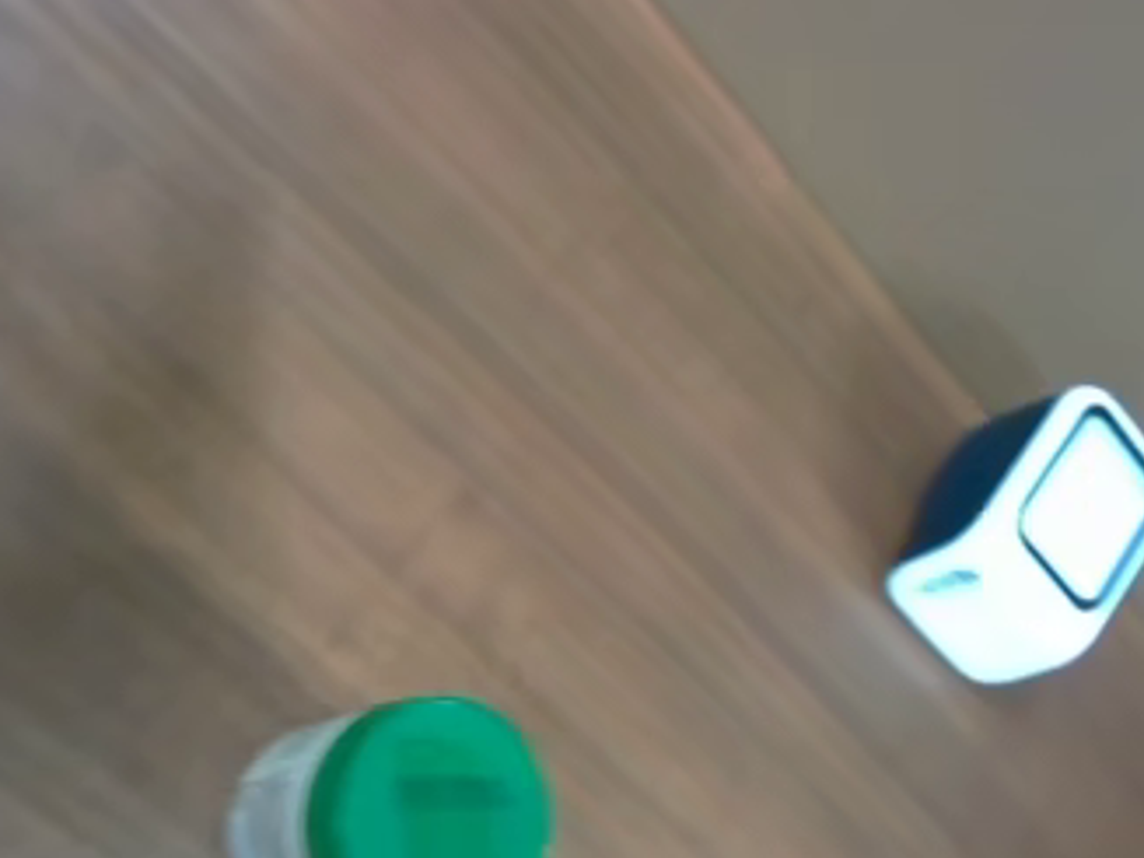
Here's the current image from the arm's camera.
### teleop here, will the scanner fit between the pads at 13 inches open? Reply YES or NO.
YES

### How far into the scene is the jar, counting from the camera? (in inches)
11.6 inches or so.

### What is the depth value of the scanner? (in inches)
Somewhere near 20.5 inches.

